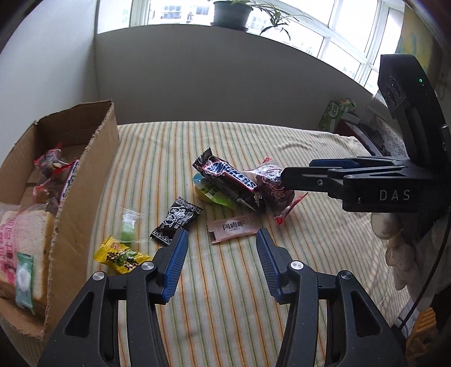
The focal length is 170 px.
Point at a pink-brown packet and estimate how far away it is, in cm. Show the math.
Location: (234, 227)
Edge pixels: (233, 217), (236, 237)
Span in the image = √((236 − 233)² + (237 − 217)²) = 20 px
Real span ≈ 2.0 cm
Distance from the camera = focal length × real span ÷ span in the image = 170 × 2.0 ÷ 20 = 17.0 cm
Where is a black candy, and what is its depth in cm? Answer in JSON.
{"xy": [176, 220], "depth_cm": 14.8}
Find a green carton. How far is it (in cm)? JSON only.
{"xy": [335, 113], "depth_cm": 71.0}
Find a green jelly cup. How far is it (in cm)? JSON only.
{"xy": [211, 193], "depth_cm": 16.1}
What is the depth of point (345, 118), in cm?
68.7
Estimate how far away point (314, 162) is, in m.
0.174
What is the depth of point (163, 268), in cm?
7.5
